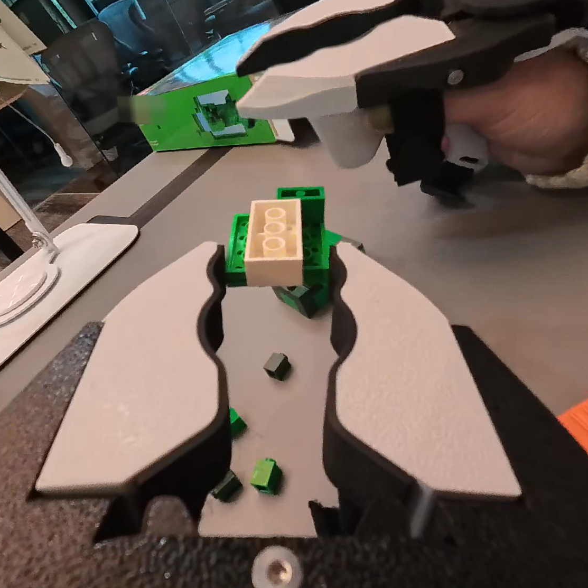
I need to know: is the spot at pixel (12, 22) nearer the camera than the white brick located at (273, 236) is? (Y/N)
N.
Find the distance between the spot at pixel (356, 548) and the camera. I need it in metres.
Roughly 0.054 metres.
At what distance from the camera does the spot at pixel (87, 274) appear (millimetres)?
Roughly 376 millimetres.
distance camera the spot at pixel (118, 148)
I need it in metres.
Roughly 2.944 metres.
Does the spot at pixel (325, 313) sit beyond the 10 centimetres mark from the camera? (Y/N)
Y.
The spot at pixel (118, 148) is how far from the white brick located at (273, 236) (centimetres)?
Roughly 326.7 centimetres.
